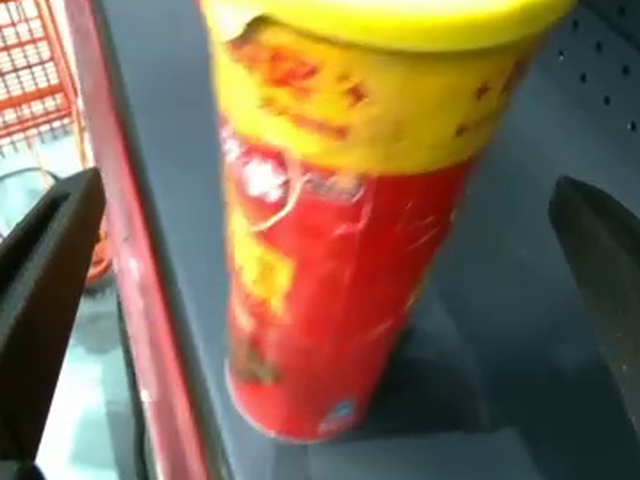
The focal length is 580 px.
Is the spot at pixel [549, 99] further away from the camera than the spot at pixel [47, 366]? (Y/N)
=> Y
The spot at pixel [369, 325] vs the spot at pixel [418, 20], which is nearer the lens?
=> The spot at pixel [418, 20]
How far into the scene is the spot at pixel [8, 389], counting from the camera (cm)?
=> 7.7 cm
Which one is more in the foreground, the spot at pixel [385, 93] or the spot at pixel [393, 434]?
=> The spot at pixel [385, 93]
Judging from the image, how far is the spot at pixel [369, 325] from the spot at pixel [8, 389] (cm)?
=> 10.6 cm
